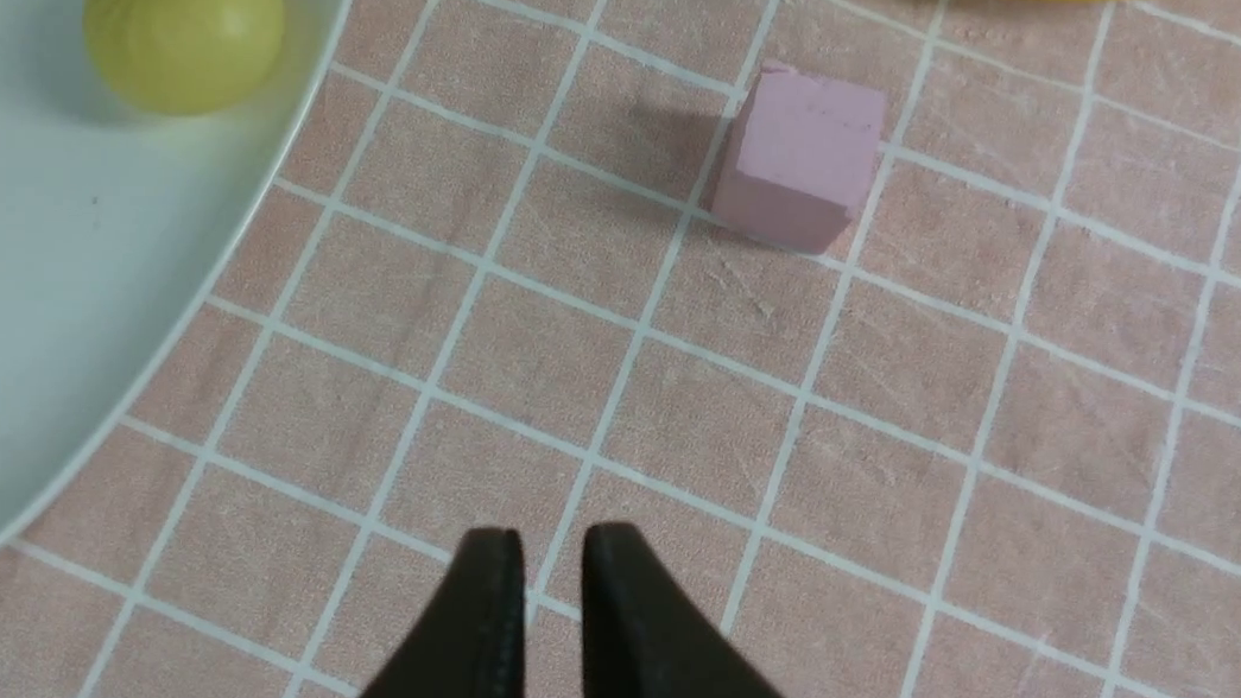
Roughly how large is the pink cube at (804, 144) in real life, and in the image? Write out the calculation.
Actual size ≈ 4.7 cm
Edge pixels: (778, 244), (823, 78)
Size in the image = √((823 - 778)² + (244 - 78)²) = 172 px
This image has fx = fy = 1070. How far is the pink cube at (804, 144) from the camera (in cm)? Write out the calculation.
Depth = focal length · actual size / size in the image = 1070 · 4.7 / 172 = 29.2 cm
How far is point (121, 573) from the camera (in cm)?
28.2
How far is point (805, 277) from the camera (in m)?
0.31
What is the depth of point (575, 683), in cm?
27.6
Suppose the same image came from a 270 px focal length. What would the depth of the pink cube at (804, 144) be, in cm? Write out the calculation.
Depth = focal length · actual size / size in the image = 270 · 4.7 / 172 = 7.4 cm
